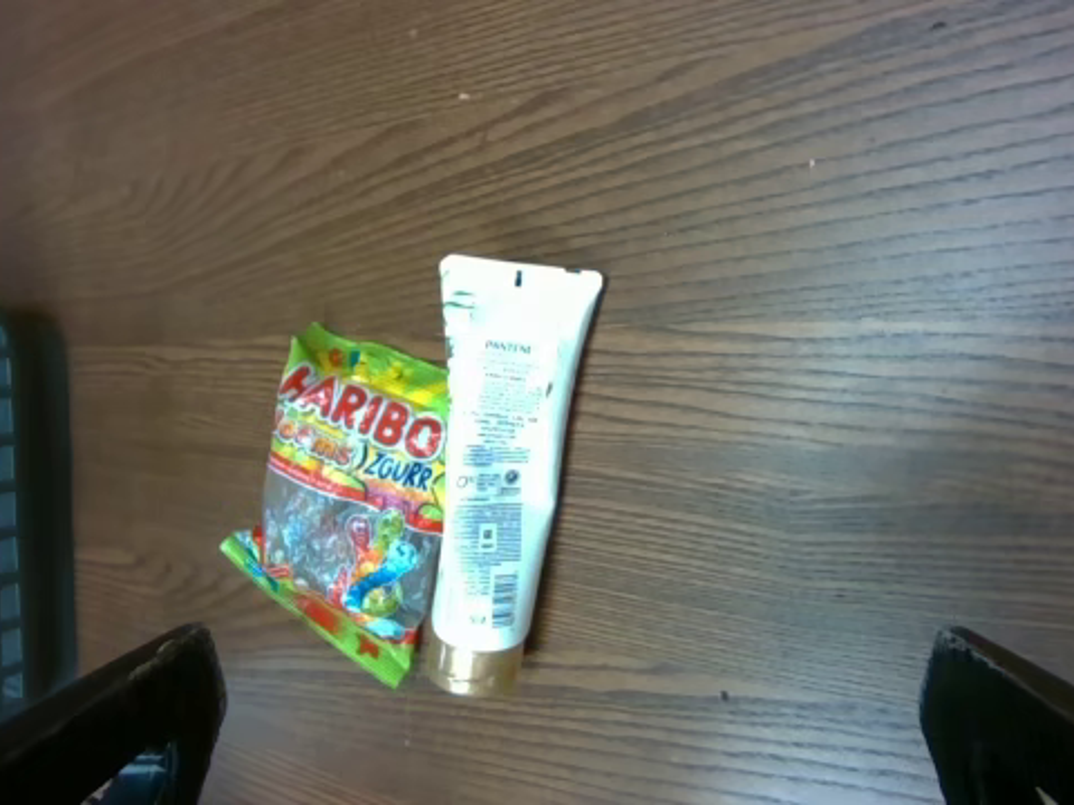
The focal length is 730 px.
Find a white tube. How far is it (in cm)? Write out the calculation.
Location: (517, 305)
Edges: (471, 694), (522, 265)
Span in the image = √((522 - 471)² + (694 - 265)²) = 432 px
True span ≈ 21.0 cm
Depth = focal length × true span / span in the image = 730 × 21.0 / 432 = 35.5 cm
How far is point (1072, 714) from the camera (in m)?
0.068
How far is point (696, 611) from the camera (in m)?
0.343
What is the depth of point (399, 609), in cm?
40.3
